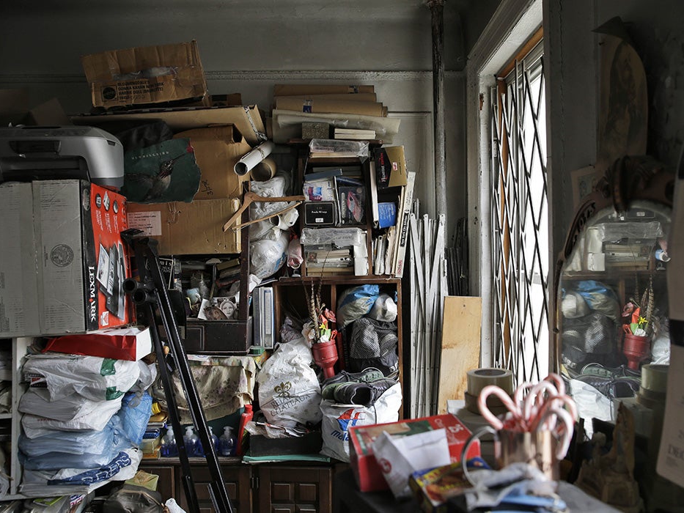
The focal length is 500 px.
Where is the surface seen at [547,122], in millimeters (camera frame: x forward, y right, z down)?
(1663, 691, -450)

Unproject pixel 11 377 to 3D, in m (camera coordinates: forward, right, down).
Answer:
(2.37, -1.53, 0.56)

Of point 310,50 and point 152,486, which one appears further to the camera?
point 310,50

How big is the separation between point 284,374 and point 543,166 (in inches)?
73.2

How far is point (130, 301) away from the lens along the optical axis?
276cm

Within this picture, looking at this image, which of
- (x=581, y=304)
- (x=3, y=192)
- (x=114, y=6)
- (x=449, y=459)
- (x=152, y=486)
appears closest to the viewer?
(x=449, y=459)

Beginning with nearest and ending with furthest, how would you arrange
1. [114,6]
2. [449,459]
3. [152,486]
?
[449,459], [152,486], [114,6]

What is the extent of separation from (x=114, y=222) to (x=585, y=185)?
2.29m

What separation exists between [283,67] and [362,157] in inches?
37.1

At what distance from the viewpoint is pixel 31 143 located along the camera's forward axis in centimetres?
239

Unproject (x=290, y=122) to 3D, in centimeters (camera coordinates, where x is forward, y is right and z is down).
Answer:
(311, -32, -83)

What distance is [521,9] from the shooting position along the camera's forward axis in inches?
90.9

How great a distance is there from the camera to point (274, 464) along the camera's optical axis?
9.54 ft

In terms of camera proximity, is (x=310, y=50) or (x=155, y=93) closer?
(x=155, y=93)

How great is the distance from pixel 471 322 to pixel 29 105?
3.27 meters

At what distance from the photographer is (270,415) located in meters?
3.00

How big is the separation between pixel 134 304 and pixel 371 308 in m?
1.38

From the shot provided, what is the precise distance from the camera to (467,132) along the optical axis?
338cm

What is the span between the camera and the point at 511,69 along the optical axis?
298 cm

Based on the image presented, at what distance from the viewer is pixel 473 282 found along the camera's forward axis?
3.30 metres

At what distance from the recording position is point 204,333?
3.03m

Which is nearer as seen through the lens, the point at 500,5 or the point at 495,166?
the point at 500,5

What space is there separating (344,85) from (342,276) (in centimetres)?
132
